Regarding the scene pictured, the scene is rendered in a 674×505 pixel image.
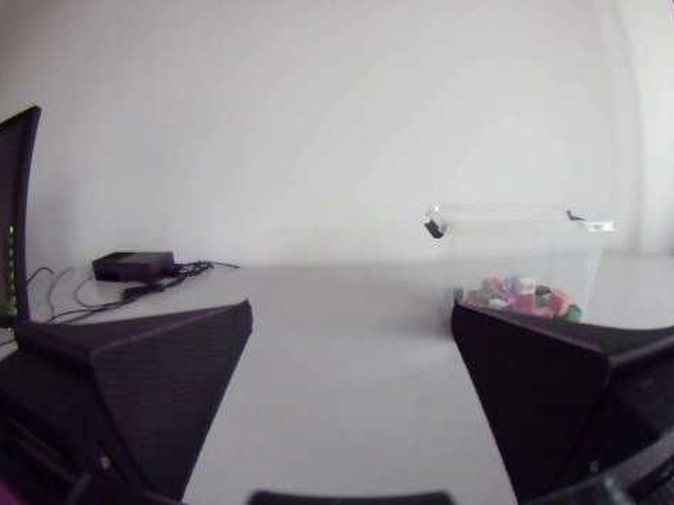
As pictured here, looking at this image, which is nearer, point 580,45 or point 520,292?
point 520,292

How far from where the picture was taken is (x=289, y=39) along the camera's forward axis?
686mm

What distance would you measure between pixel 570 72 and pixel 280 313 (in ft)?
3.306

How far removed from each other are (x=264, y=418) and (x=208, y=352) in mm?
278

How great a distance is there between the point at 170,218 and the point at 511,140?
3.190 feet

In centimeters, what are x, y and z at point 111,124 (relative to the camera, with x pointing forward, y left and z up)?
(77.1, 73.0, 39.2)

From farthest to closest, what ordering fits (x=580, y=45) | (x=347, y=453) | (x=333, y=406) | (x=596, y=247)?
1. (x=580, y=45)
2. (x=596, y=247)
3. (x=333, y=406)
4. (x=347, y=453)

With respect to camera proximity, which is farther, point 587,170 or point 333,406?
point 587,170

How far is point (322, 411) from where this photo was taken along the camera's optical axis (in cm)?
31.6

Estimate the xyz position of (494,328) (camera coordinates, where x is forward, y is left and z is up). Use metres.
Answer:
(0.076, -0.042, -0.021)

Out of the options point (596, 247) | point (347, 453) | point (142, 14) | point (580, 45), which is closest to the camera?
point (347, 453)

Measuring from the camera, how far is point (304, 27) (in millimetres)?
674

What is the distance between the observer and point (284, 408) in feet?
1.053

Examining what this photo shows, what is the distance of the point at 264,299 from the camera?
2.050 feet

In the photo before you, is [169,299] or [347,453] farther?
[169,299]

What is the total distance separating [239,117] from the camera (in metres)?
0.748

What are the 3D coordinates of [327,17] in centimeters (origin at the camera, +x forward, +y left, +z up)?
(66.3, 3.1, 60.7)

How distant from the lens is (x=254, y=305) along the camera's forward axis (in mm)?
598

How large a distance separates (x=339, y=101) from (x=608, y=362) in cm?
79.1

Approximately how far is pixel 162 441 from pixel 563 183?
3.229ft

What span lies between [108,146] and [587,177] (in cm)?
148.8

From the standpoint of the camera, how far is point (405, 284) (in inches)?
26.32

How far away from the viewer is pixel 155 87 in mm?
737
